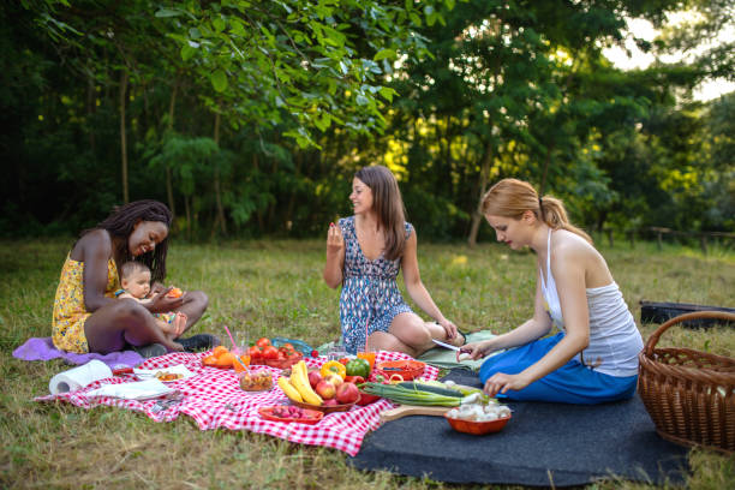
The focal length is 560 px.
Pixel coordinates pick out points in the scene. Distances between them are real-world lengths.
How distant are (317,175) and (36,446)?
13.5 m

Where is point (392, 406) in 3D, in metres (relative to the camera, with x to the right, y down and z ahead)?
(0.15, 0.98, 3.40)

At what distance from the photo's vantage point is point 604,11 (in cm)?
1296

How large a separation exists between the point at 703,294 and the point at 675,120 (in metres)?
19.9

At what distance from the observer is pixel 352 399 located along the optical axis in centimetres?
319

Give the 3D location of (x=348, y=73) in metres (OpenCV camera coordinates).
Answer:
(-0.18, -1.67, 5.45)

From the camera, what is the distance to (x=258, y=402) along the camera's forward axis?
11.1 ft

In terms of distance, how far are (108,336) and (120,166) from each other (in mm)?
11825

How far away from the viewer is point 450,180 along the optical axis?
18.0 metres

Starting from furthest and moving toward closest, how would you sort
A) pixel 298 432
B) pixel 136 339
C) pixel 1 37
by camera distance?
pixel 1 37
pixel 136 339
pixel 298 432

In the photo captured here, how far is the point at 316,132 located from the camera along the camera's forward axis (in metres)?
14.8

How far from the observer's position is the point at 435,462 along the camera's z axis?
105 inches

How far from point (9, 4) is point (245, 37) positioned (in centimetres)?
440

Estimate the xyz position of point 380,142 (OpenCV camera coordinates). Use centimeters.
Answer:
(38, -306, 1666)

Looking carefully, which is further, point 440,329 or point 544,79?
point 544,79

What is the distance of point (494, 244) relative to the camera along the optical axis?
56.8ft

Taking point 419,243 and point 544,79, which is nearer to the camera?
point 544,79

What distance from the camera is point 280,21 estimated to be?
6125 millimetres

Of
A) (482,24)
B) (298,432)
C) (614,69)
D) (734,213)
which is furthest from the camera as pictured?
(734,213)

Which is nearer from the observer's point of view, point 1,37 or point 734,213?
point 1,37

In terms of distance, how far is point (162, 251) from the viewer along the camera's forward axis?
478cm

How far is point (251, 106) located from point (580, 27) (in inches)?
350

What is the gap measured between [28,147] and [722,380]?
15574 mm
